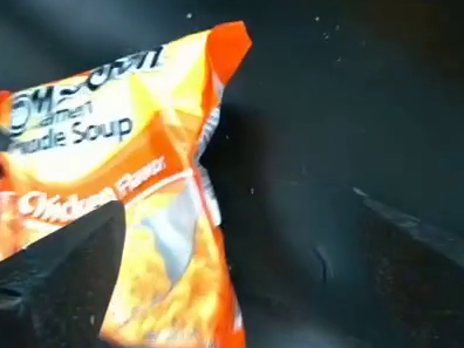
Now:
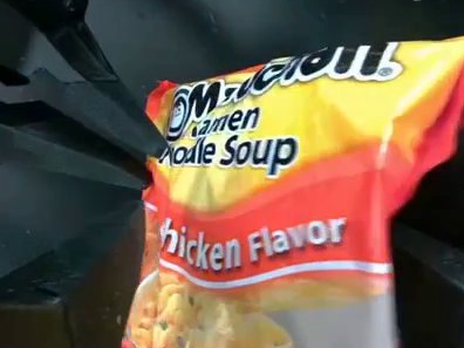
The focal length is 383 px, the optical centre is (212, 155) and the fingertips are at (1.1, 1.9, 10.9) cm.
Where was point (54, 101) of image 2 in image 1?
out of view
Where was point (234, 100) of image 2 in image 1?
[71, 97]
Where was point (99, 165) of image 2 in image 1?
out of view
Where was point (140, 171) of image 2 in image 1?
out of view
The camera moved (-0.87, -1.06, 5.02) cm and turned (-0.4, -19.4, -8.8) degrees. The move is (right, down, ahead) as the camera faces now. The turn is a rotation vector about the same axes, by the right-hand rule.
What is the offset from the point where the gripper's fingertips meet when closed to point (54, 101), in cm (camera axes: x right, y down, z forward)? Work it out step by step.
In image 1: out of view, so can't triangulate
Estimated depth: about 13.8 cm
Right of the camera = (x - centre x) * depth / focal length = (54 - 212) * 13.8 / 383 = -5.7 cm
Down from the camera = (y - centre y) * depth / focal length = (101 - 155) * 13.8 / 383 = -1.9 cm
Offset = (right, down, depth) - fingertips = (-5.7, -1.9, 13.8) - (1.1, 1.9, 10.9) = (-6.8, -3.8, 2.9) cm
Is that point where the fingertips would close? no
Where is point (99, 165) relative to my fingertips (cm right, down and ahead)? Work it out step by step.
In image 1: out of view, so can't triangulate
Estimated depth: about 14.1 cm
Right of the camera = (x - centre x) * depth / focal length = (99 - 212) * 14.1 / 383 = -4.2 cm
Down from the camera = (y - centre y) * depth / focal length = (165 - 155) * 14.1 / 383 = 0.4 cm
Offset = (right, down, depth) - fingertips = (-4.2, 0.4, 14.1) - (1.1, 1.9, 10.9) = (-5.3, -1.5, 3.2) cm
Is that point where the fingertips would close? no
